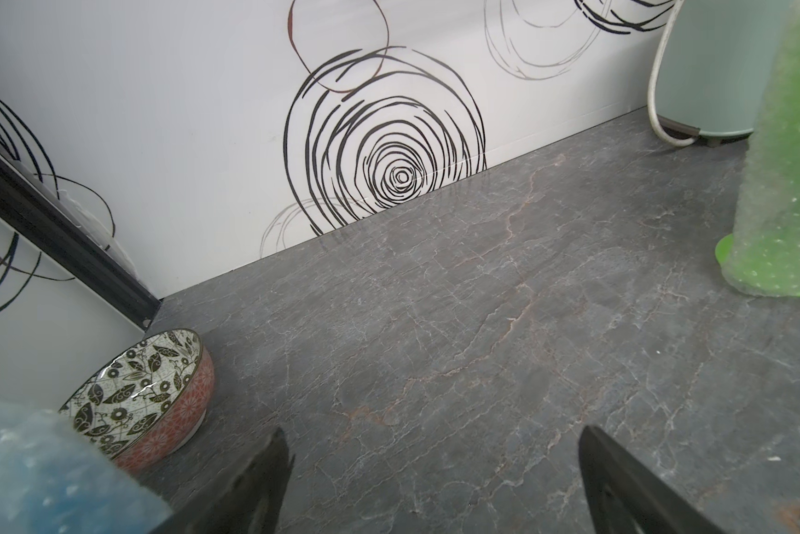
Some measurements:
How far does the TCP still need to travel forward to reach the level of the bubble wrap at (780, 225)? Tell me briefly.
About 0.124 metres along the axis.
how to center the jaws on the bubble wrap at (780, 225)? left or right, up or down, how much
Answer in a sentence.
Slide 0.224 metres right and 0.017 metres up.
